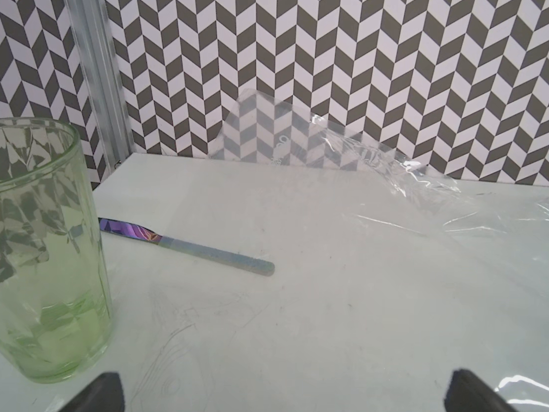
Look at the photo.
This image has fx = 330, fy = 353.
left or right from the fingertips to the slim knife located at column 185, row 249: left
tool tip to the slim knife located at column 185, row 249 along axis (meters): 0.185
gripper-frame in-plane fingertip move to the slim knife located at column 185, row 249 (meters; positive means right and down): (-0.065, 0.105)
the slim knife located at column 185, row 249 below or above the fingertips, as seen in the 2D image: above
